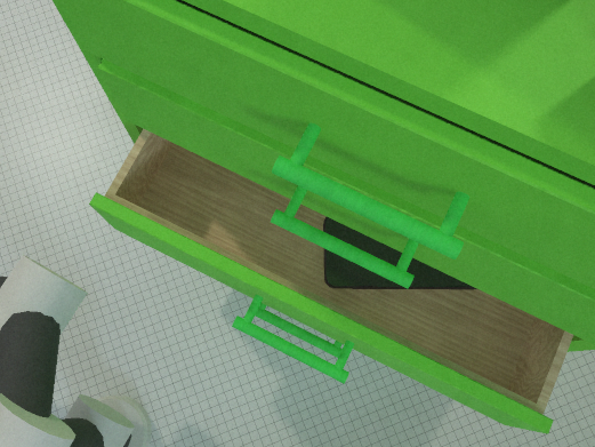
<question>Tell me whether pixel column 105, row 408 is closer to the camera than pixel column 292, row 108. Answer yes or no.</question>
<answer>no</answer>
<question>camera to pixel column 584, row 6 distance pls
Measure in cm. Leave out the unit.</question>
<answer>31.0</answer>
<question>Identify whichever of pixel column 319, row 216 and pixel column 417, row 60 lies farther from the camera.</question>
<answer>pixel column 319, row 216</answer>
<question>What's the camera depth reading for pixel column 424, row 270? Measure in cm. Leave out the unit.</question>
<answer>62.5</answer>
